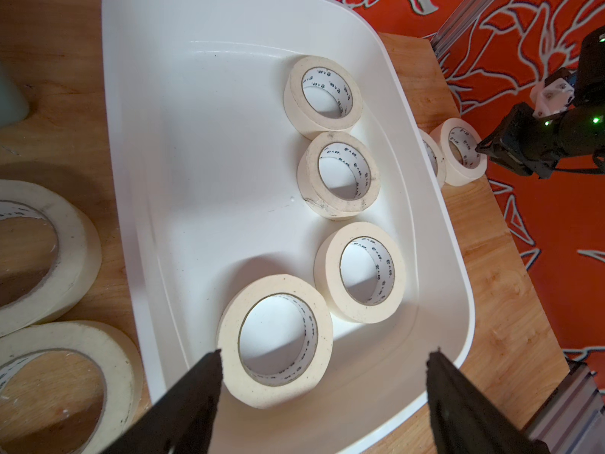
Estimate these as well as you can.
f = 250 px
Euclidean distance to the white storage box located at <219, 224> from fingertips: 0.235m
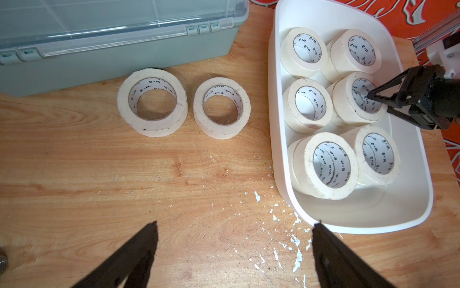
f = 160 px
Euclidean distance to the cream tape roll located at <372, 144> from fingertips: 0.406m
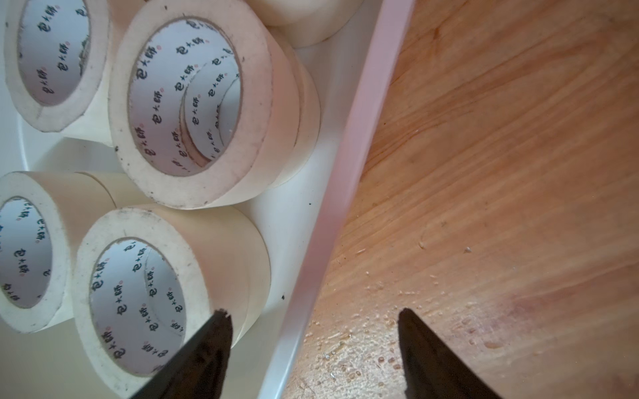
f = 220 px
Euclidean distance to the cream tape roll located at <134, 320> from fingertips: 0.137m
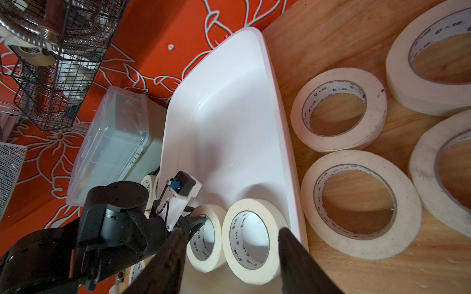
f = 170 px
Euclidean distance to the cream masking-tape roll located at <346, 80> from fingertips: 0.252m
